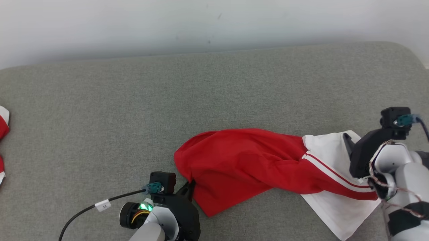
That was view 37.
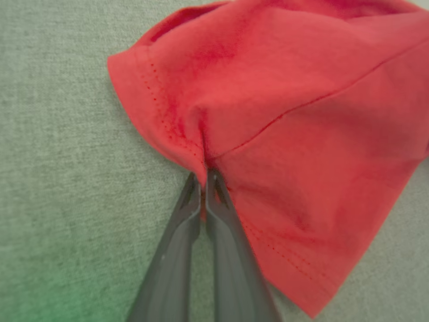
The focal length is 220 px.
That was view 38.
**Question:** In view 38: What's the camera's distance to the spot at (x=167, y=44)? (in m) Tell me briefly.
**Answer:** Roughly 0.091 m.

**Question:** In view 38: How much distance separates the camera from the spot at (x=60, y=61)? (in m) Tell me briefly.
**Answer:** Roughly 0.095 m from the viewpoint.

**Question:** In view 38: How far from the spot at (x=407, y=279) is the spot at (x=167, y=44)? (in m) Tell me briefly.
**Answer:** Best guess: 0.195 m.

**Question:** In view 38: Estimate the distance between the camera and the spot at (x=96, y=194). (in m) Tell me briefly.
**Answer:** That's 0.082 m.

